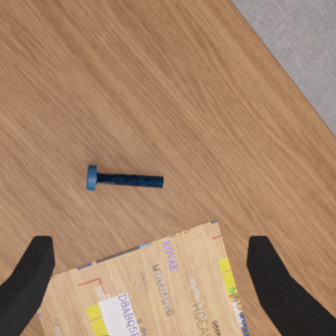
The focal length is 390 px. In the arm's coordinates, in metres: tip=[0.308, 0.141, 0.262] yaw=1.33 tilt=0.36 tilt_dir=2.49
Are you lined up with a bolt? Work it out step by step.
Bolt: at (121, 180)
Going straight down, the gripper lands at: (114, 168)
Offset right in the picture ≈ 0.008 m
Offset up in the picture ≈ -0.012 m
Picture right, in the arm's axes = (cos(yaw), sin(yaw)) = (cos(1.33), sin(1.33)) = (0.238, 0.971)
Picture up, in the arm's axes = (-sin(yaw), cos(yaw)) = (-0.971, 0.238)
Move = offset right · picture right + offset up · picture up = 0.008 · (0.238, 0.971) + (-0.012) · (-0.971, 0.238) = (0.014, 0.005) m
New position = tip + move = (0.308, 0.141) + (0.014, 0.005) = (0.322, 0.146) m
Length of the move = √(0.014² + 0.005²) = 0.015 m
Lined up (within 0.02 m)? 0.015 < 0.02, so yes
